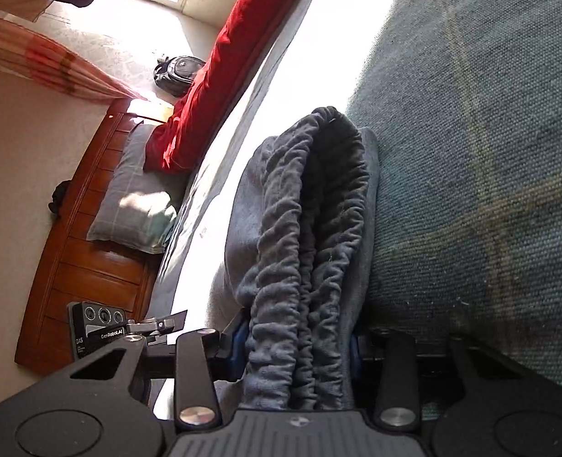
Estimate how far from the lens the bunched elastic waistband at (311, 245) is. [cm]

The bunched elastic waistband at (311, 245) sits about 11.1 cm away.

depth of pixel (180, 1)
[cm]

The camera is 218.6 cm from pixel (180, 1).

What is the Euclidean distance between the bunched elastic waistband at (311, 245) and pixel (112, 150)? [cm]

Just about 172.3 cm.

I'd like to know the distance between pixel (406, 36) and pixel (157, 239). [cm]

My estimate is 131.5 cm.

